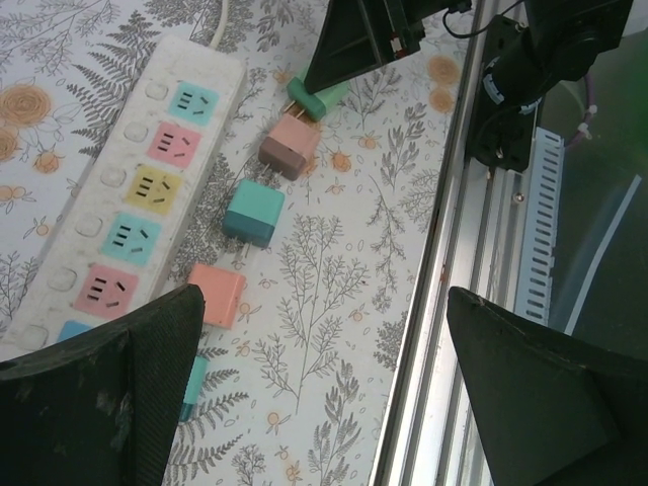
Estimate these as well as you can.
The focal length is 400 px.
Measured horizontally, which is nearer the right border of the photo: the white strip located at x=611, y=232 or the power strip located at x=111, y=255? Answer: the white strip
If a robot used the teal plug located at x=318, y=103's position as its estimate of where the power strip located at x=111, y=255 is, which way would that estimate be off in the image, right or left? Answer: right
Which piece, left or right, would the white strip located at x=611, y=232 land in if the picture were sliced top to bottom at a point between the white strip located at x=611, y=232 and the teal plug located at x=318, y=103? Answer: right
Would an on-camera flash light the power strip located at x=111, y=255 less strongly than the white strip located at x=611, y=232? Answer: no
